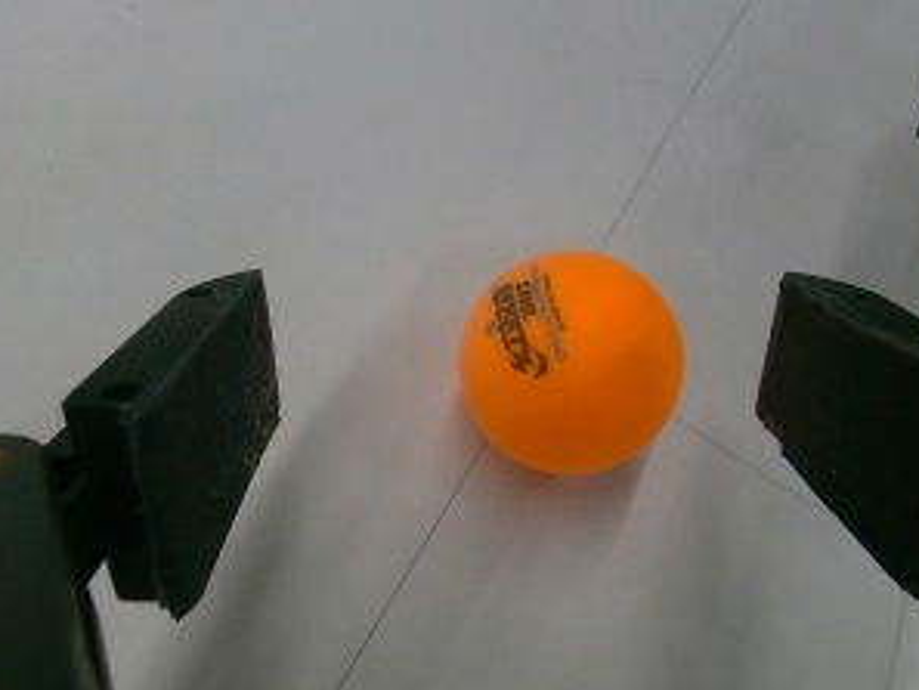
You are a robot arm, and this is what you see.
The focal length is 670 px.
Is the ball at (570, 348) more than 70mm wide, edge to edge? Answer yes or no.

No

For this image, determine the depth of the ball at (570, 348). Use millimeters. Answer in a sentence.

From the lens, the ball at (570, 348) is about 105mm away.

